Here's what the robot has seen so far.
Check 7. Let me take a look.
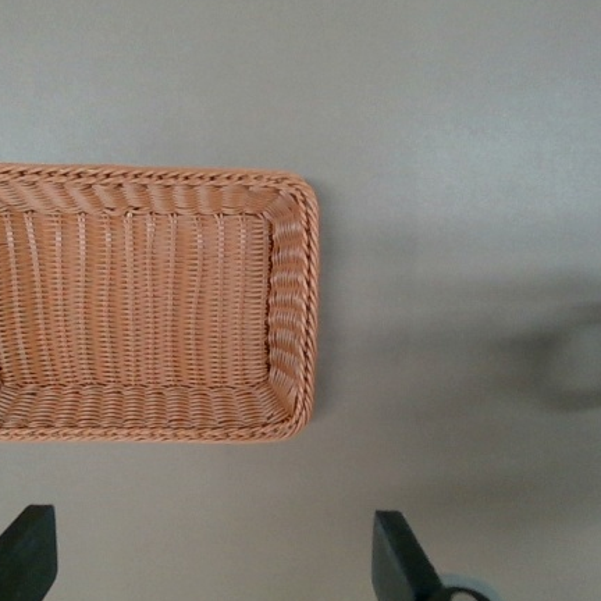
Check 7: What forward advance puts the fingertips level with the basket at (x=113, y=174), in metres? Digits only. 0.306
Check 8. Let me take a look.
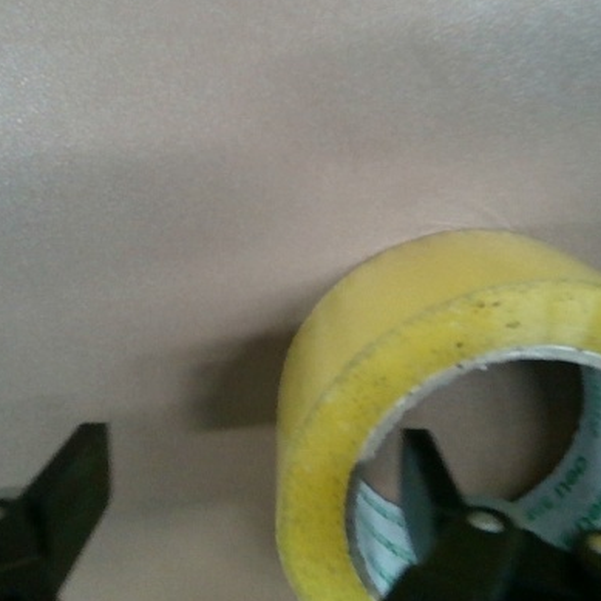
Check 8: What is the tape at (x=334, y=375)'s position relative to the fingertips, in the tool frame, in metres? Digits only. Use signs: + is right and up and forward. [0.019, 0.039, -0.041]
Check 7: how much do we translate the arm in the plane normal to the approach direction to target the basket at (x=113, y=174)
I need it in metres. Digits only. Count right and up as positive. [-0.105, 0.172]
